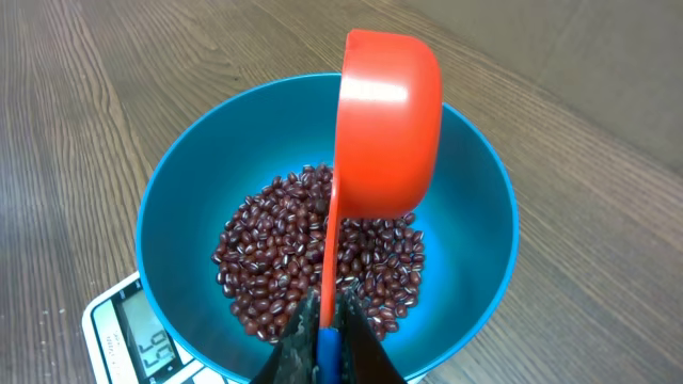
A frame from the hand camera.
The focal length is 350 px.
**Question:** How far apart, point to point, are point [539, 19] and point [207, 86] (inches)? Digits only.
**Answer:** 13.3

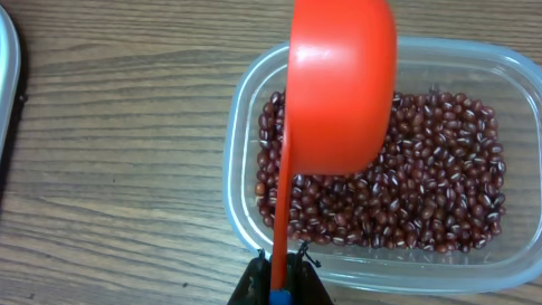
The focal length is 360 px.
**Question:** How far apart, point to point, are point [48, 63] and point [531, 108] (inches)? Digits only.
**Answer:** 12.7

